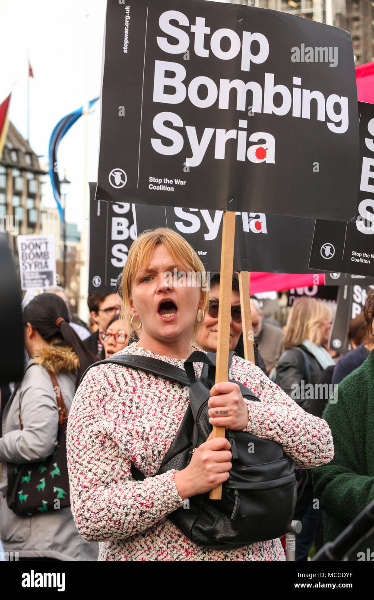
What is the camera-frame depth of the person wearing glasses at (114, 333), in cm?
543.8
